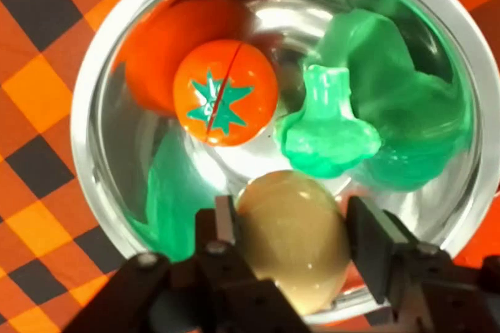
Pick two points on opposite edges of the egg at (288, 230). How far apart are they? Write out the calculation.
Actual span ≈ 4.8 cm
Endpoints: (243, 189), (344, 280)
Span in the image = √((344 - 243)² + (280 - 189)²) = 136 px
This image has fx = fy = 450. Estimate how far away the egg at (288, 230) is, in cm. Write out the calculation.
Depth = focal length × actual span / span in the image = 450 × 4.8 / 136 = 15.9 cm
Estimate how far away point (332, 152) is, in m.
0.220
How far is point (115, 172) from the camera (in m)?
0.247
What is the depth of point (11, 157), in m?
0.333
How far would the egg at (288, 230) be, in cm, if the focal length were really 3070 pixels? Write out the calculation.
Depth = focal length × actual span / span in the image = 3070 × 4.8 / 136 = 108.4 cm
